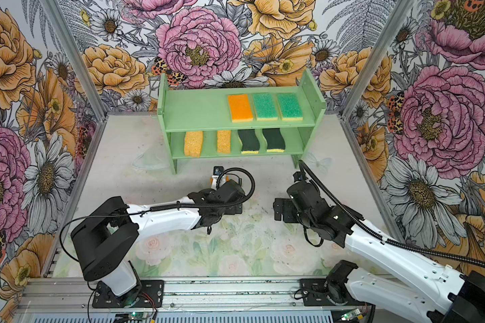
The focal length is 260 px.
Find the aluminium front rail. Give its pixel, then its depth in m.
(198, 293), 0.765 m
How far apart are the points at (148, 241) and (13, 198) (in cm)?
41.3
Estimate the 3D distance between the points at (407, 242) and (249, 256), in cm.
56.6
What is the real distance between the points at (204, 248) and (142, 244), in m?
0.208
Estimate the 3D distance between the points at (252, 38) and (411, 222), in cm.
86.7
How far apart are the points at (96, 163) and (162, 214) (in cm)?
65.9
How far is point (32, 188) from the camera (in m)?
0.804
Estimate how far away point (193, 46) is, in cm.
102.8
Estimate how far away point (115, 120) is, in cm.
123.9
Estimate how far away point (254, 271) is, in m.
0.796
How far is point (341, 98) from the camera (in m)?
1.241
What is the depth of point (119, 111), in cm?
129.2
